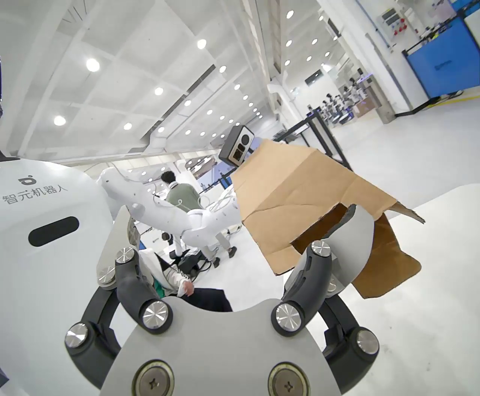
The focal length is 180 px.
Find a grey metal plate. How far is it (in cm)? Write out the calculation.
Position in the image: (215, 354)
Opposite edges: (123, 346), (318, 346)
Apparent size = 318 - 123 = 195 px
Real size ≈ 5.9 cm
Depth = focal length * real size / apparent size = 180 * 5.9 / 195 = 5.4 cm
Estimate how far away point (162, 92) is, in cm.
435.8
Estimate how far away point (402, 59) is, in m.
2.63
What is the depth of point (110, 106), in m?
3.88
